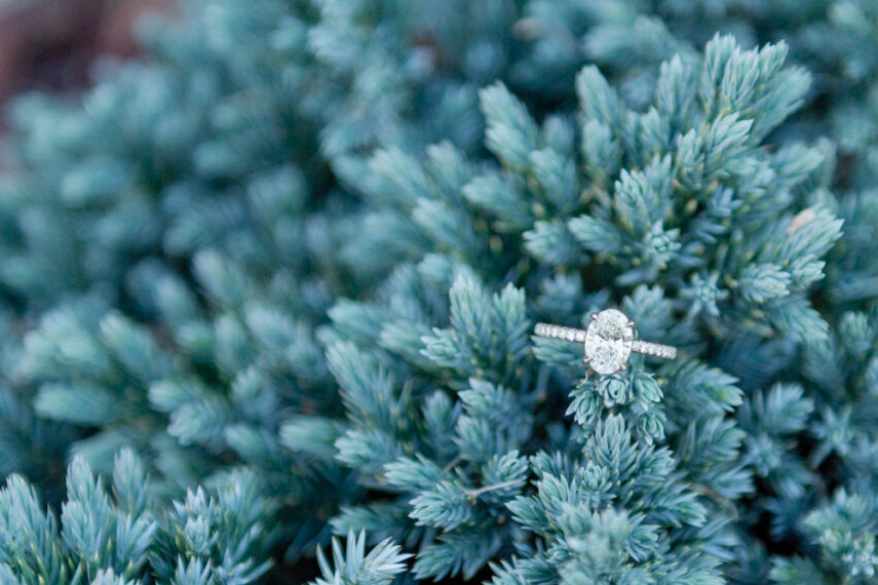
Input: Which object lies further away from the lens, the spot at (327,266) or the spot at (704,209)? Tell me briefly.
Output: The spot at (327,266) is further.
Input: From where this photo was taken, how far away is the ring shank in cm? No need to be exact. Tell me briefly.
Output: 15 centimetres from the camera.
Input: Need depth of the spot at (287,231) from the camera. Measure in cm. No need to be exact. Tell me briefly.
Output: Close to 20 centimetres.
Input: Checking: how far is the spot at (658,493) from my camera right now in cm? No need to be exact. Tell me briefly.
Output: Around 15 centimetres.
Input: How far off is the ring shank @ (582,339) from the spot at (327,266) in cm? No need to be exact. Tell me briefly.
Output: ~6 centimetres
